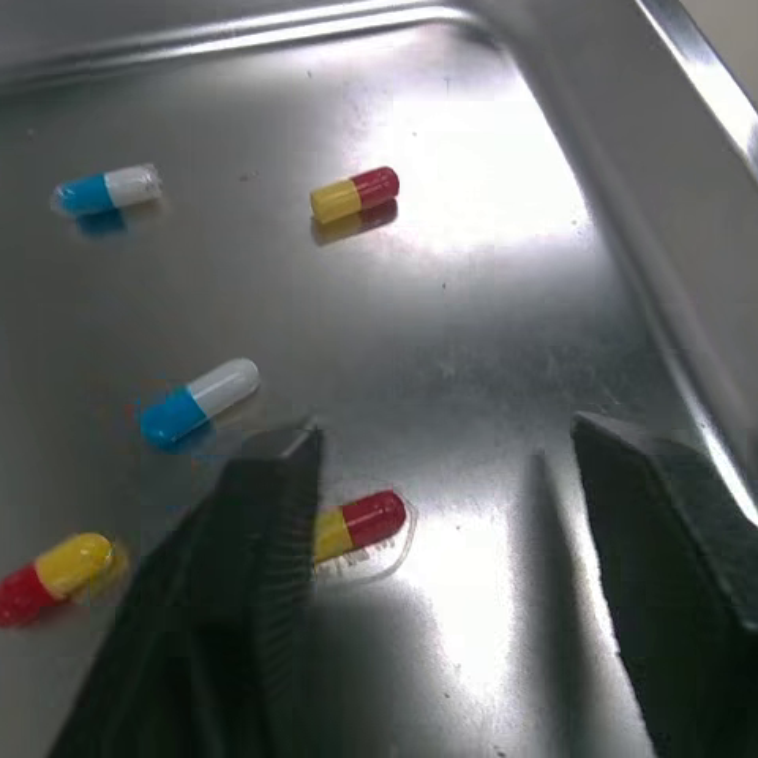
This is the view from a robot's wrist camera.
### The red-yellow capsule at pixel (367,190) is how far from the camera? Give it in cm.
13.4 cm

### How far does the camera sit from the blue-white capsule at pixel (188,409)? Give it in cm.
11.2 cm

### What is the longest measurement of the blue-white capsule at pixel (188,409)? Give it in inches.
0.9 in

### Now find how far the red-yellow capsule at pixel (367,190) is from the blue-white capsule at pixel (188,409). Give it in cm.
6.0 cm

